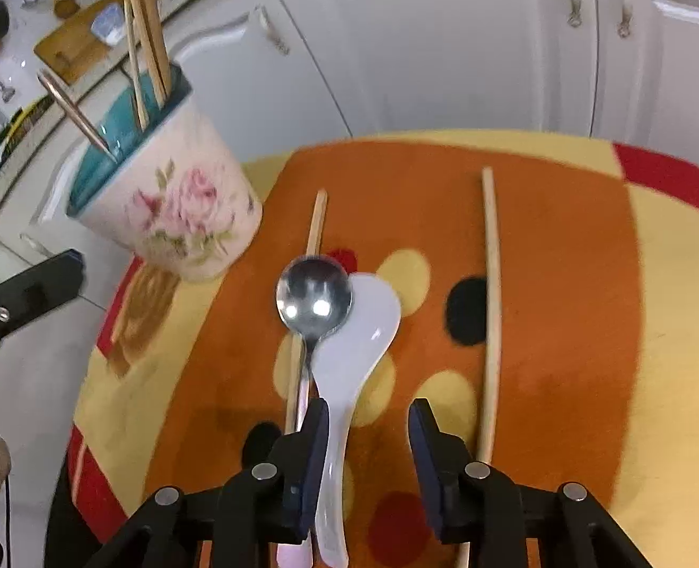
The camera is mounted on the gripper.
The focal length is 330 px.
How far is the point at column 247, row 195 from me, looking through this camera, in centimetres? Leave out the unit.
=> 22.5
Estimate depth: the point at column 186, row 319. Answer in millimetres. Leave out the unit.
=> 222
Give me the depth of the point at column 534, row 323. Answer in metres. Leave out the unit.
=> 0.131
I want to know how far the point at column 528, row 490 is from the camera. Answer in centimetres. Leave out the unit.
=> 6.4
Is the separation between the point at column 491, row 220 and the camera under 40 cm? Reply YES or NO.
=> YES
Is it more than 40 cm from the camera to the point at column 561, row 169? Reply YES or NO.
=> NO
